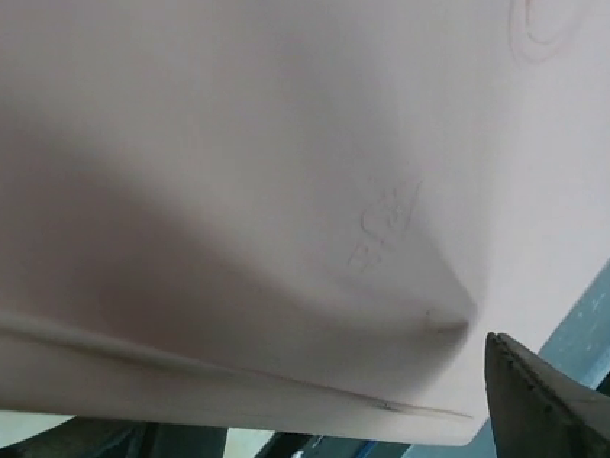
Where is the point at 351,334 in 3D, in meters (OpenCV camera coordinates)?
(0.010, 0.023, 0.124)

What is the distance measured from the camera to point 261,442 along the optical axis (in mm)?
266

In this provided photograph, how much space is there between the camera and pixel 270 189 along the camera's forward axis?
3.90 inches

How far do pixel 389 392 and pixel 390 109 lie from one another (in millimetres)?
73

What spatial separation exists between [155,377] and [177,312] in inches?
0.44

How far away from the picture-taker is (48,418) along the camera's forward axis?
0.178 meters

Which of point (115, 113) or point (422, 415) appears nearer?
point (115, 113)

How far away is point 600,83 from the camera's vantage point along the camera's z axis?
0.478 feet

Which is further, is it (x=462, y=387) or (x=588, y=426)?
(x=462, y=387)

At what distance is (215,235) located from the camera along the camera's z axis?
0.314ft

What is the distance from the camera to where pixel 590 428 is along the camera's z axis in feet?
0.258

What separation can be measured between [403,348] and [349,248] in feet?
0.123

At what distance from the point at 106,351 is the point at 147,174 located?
0.028 metres

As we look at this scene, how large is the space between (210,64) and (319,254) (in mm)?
41

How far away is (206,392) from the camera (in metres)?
0.102

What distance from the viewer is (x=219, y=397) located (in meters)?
0.105

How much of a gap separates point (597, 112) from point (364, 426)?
0.105 m

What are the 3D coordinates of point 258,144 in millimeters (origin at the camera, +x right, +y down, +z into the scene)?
(-7, -14, 95)

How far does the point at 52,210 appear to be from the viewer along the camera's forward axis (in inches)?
3.15

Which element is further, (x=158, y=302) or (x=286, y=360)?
(x=286, y=360)

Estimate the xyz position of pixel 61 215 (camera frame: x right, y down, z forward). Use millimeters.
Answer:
(-33, -2, 81)

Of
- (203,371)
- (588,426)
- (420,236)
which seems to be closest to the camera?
(588,426)

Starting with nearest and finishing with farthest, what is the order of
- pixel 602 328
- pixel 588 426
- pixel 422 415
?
pixel 588 426, pixel 422 415, pixel 602 328
